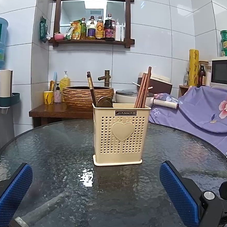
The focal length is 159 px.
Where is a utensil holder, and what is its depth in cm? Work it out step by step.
Pixel: (121, 134)
Edges: (93, 134), (145, 134)
Span in pixels = 145 − 93 = 52 px
True span ≈ 13.4 cm
Distance from the camera = focal length × true span / span in pixels = 159 × 13.4 / 52 = 41.0 cm
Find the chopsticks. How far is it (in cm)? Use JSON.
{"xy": [142, 91], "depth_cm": 43.8}
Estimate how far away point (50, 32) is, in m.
1.311
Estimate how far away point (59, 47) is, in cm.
136.5
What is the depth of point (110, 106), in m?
0.426
